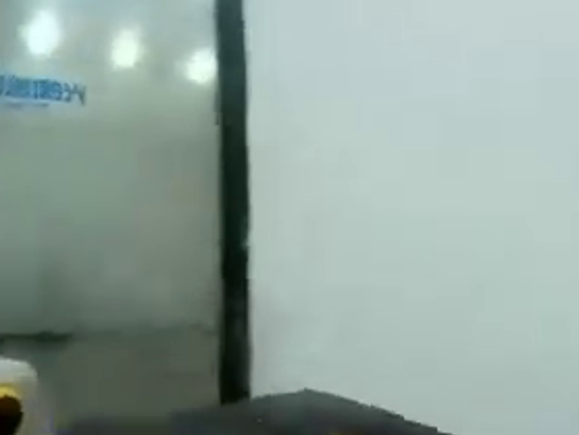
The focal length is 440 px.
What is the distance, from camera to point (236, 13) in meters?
0.93

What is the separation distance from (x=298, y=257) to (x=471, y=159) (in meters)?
0.37

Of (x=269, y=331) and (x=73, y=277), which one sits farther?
(x=269, y=331)

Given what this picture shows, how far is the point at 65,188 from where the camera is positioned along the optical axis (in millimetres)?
709

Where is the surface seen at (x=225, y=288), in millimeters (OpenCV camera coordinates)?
(-131, 147, 899)

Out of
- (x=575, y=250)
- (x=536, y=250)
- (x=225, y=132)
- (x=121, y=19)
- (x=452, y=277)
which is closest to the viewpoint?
(x=575, y=250)

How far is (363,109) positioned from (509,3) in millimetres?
291

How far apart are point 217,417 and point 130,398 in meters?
0.29

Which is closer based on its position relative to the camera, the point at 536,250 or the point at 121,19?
the point at 536,250

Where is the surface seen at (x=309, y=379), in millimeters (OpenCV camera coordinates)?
(42, 286, 744)

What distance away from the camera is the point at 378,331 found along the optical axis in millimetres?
639

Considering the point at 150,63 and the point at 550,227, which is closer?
the point at 550,227

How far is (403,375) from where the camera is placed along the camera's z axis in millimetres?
595

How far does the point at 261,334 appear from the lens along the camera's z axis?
85.8 cm

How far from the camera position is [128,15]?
31.14 inches

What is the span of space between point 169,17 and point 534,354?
89.4cm

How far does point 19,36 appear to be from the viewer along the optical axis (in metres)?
0.65

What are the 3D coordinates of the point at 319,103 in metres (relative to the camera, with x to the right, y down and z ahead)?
(0.057, -0.200, 0.754)

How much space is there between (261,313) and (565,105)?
665 millimetres

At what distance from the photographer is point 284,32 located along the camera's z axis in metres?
0.83

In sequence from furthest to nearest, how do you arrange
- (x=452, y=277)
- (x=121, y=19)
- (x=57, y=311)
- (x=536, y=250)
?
(x=121, y=19)
(x=57, y=311)
(x=452, y=277)
(x=536, y=250)

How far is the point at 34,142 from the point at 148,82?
0.26 m

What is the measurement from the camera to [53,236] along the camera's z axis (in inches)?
27.22
